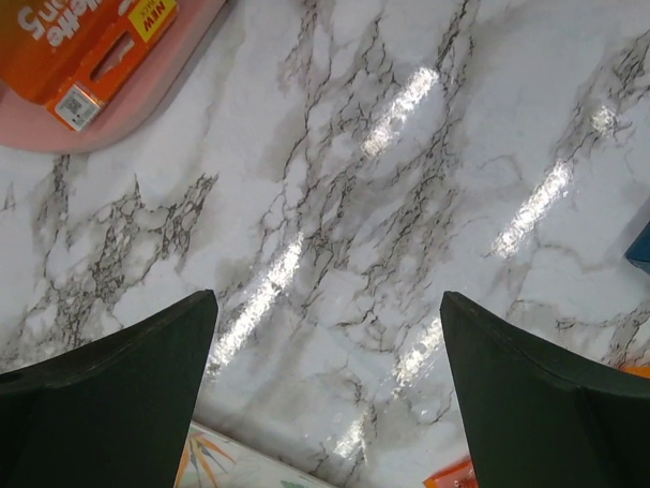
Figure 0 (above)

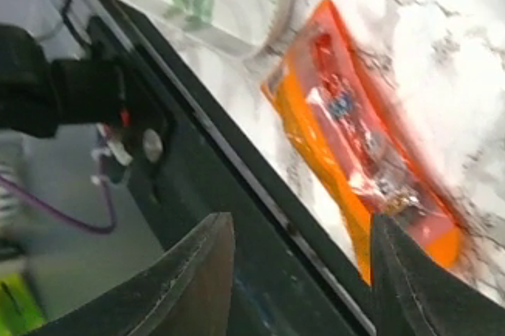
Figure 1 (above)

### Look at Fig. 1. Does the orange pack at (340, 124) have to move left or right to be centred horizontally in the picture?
left

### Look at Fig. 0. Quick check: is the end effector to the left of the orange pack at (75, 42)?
no

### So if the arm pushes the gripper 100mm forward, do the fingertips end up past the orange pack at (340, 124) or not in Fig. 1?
no

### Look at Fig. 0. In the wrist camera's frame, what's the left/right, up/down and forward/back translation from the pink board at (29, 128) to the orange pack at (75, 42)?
49mm to the right, 40mm up, 30mm back

